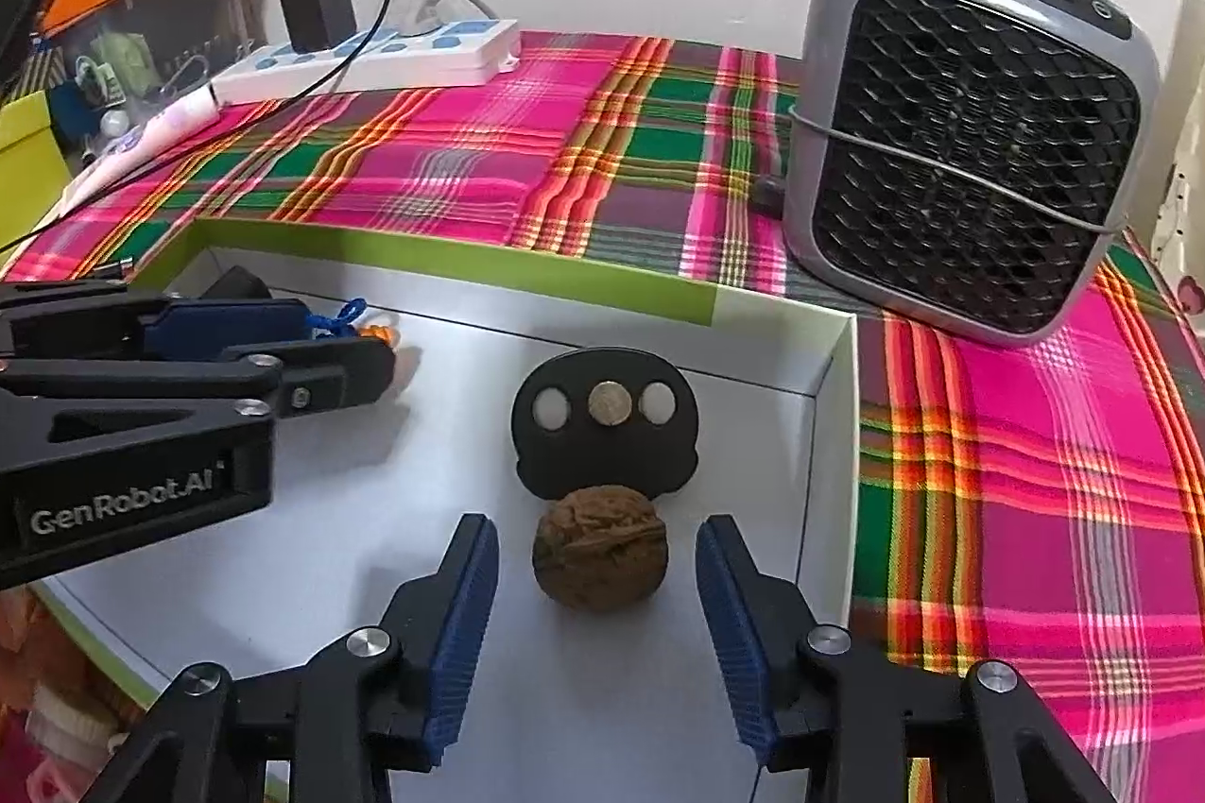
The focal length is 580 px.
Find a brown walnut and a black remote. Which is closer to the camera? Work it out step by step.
Brown walnut: at (601, 547), depth ≈ 11.6 cm
Black remote: at (606, 427), depth ≈ 13.6 cm
Depths: 11.6 < 13.6
Closer: brown walnut
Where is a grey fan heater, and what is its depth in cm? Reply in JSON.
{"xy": [970, 148], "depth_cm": 12.9}
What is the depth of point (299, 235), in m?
0.176
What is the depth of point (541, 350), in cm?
17.7
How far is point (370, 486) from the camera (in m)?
0.150
